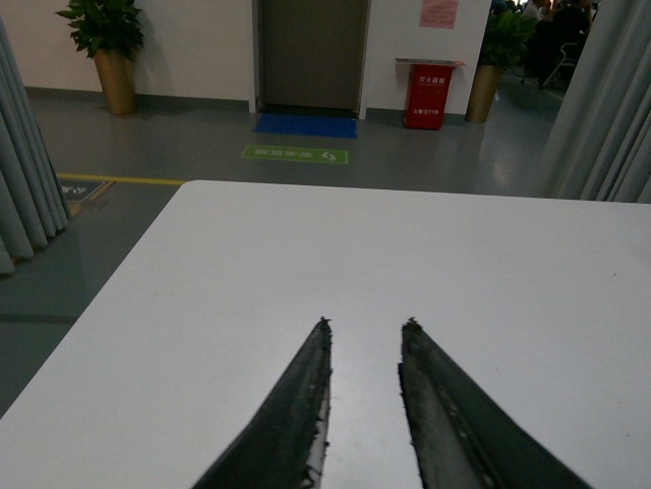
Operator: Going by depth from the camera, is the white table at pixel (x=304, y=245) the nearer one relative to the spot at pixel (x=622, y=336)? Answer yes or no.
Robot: No
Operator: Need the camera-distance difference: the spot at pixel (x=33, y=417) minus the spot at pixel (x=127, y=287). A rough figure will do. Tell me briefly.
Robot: Close to -14 centimeters.
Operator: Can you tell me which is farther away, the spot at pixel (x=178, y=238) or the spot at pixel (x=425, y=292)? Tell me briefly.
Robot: The spot at pixel (x=178, y=238) sits farther back.
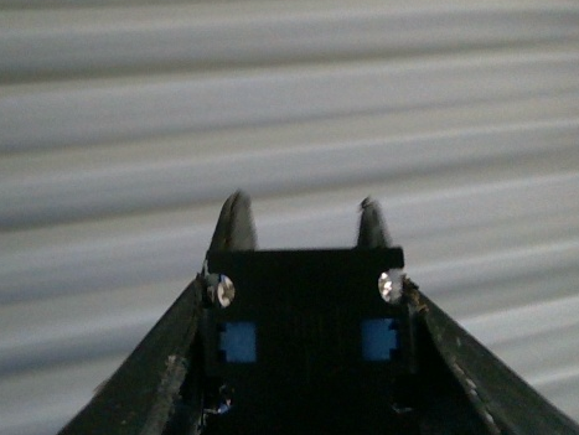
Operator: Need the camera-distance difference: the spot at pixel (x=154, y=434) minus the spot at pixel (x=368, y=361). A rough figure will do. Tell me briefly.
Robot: Close to -2 centimeters.
